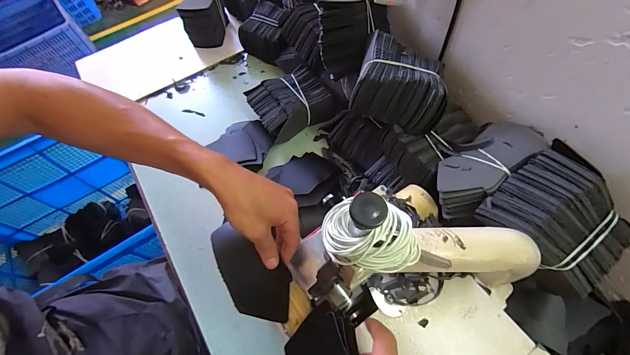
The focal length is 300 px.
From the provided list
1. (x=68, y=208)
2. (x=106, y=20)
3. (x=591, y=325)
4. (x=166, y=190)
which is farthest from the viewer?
(x=106, y=20)

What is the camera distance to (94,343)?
38.1 cm

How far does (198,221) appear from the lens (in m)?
0.569

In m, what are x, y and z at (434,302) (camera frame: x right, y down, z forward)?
(0.141, 0.147, 0.356)

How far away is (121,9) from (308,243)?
8.906 ft

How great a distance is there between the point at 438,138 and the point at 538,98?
0.432 ft

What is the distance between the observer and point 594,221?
0.336 metres

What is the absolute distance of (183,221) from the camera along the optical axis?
57.2 centimetres

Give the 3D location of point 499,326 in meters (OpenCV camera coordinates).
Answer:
(0.211, 0.170, 0.346)

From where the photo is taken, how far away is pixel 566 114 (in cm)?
38.0

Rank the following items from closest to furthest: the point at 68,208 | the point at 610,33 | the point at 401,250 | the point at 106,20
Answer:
the point at 401,250 → the point at 610,33 → the point at 68,208 → the point at 106,20

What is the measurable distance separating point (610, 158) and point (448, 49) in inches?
10.22

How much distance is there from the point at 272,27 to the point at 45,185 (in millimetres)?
1165

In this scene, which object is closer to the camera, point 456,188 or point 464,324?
point 464,324

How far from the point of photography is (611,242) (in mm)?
343

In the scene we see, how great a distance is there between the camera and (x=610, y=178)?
0.370m

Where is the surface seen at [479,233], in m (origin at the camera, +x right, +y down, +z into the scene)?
(0.156, 0.053, 0.286)

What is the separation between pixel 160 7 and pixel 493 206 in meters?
2.679

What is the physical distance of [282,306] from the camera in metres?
0.369

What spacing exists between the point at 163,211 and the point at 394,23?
55.6 cm

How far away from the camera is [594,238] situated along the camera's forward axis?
337mm

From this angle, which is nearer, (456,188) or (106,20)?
(456,188)
